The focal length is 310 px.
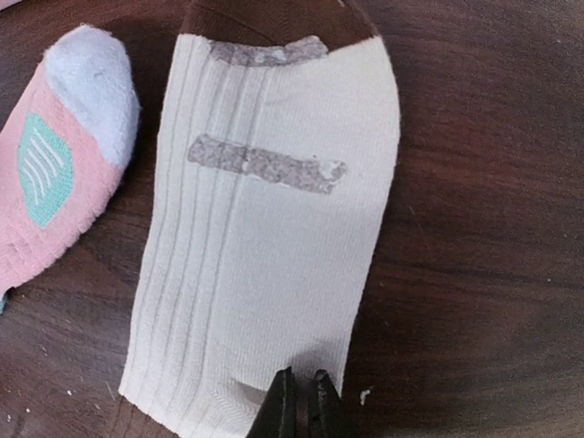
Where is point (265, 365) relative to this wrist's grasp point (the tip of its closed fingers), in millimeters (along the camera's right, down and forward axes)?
(-12, -5, 3)

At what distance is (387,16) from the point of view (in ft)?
0.297

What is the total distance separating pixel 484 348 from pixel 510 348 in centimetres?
1.1

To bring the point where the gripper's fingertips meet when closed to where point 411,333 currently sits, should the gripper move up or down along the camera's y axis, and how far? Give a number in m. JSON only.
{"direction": "up", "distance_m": 0.017}

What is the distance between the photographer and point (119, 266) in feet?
0.350

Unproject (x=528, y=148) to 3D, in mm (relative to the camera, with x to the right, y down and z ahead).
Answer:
(79, -23, 83)

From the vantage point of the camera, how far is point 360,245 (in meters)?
0.093

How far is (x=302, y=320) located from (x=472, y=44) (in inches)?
4.42

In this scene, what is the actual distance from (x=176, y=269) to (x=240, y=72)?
0.072m

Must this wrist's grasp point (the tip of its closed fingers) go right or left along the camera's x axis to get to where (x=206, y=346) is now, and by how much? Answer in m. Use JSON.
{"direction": "left", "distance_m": 0.033}

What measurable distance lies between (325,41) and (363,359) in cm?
10.6

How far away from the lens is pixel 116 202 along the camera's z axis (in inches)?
4.21

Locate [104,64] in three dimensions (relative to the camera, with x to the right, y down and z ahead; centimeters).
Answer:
(-6.8, -5.4, 8.6)

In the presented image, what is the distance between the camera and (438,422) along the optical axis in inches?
3.44

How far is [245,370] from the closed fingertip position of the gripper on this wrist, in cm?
2.0

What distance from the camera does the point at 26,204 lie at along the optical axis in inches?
4.00

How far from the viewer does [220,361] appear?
0.321ft

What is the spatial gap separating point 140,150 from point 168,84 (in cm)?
2.7

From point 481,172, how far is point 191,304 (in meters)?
0.106

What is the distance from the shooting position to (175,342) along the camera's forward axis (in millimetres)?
101

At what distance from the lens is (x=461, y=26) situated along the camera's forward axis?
86 mm

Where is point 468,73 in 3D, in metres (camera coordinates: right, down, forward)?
(0.059, -0.049, 0.086)
